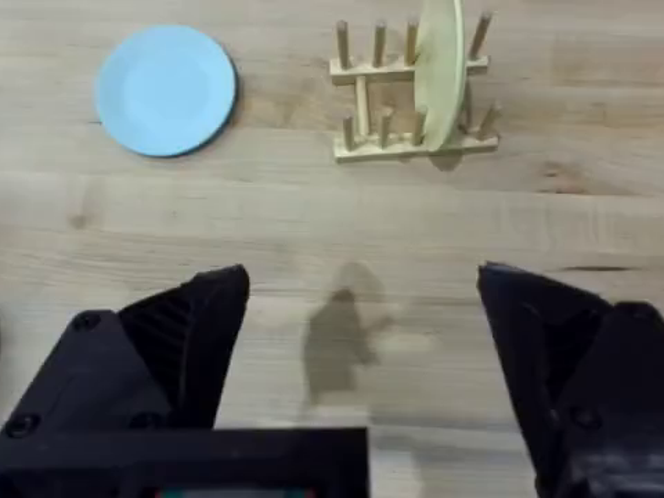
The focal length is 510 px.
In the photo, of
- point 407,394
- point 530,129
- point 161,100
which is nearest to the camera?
point 407,394

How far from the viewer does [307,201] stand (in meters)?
0.401

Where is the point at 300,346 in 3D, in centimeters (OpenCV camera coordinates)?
(-2.3, 7.3, 38.2)

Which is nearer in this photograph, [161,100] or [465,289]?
[465,289]

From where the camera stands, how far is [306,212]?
15.72 inches

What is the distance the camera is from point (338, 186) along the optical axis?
0.401 meters

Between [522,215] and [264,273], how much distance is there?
0.204m

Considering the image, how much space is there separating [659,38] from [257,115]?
0.335 meters

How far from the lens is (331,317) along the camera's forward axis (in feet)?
1.260

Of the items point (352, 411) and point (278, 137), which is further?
point (278, 137)

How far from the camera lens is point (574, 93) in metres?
0.396

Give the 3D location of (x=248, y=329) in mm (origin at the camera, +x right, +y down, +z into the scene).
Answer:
(-63, 61, 388)

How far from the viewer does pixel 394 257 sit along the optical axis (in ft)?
1.270

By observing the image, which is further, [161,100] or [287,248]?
[161,100]

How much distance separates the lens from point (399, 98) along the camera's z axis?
16.02 inches

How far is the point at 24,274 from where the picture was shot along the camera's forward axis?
41.0cm

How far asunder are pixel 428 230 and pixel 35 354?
12.40 inches

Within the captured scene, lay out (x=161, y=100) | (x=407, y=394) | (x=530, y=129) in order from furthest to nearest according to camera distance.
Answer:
(x=161, y=100) → (x=530, y=129) → (x=407, y=394)

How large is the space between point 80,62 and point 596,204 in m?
0.439

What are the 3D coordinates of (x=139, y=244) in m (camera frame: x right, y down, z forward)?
(-0.151, -0.004, 0.407)

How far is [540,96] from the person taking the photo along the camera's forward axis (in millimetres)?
399

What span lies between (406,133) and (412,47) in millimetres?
63

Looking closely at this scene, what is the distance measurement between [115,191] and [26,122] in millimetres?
100
